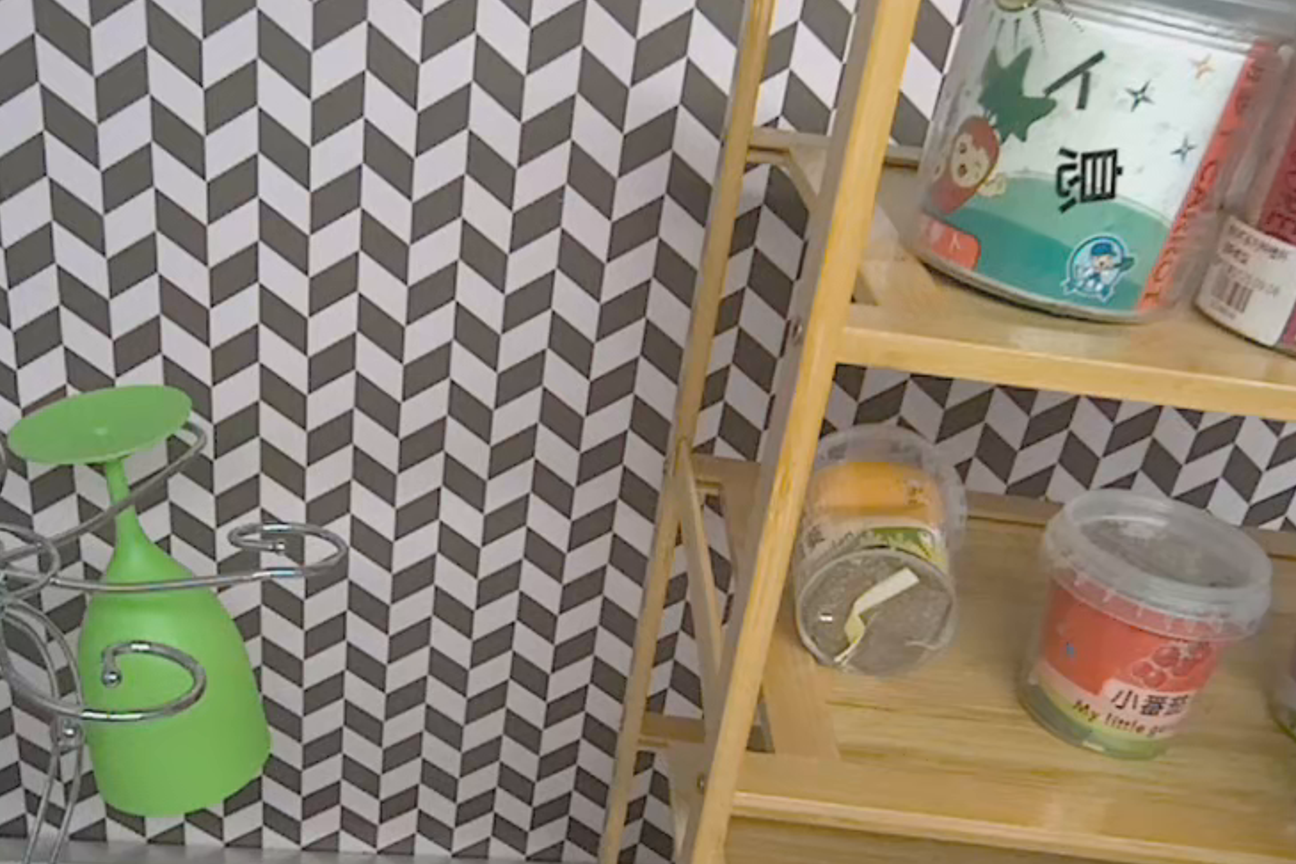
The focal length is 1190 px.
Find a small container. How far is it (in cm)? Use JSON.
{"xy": [1152, 576], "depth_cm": 38.8}
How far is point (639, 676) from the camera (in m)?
0.61
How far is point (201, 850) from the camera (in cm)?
77.2
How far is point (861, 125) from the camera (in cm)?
25.5
